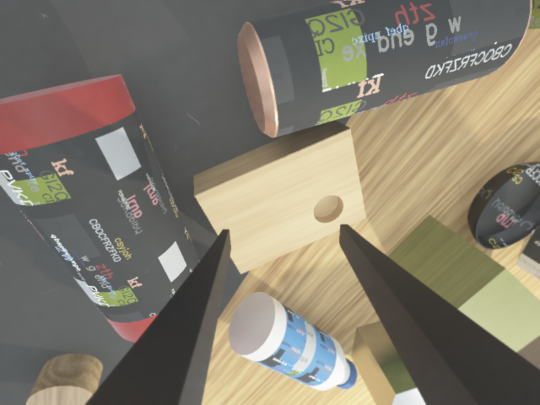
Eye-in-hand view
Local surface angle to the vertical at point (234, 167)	0 degrees
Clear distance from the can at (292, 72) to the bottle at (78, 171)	55mm
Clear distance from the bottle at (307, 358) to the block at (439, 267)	95mm
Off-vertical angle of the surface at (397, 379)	0 degrees
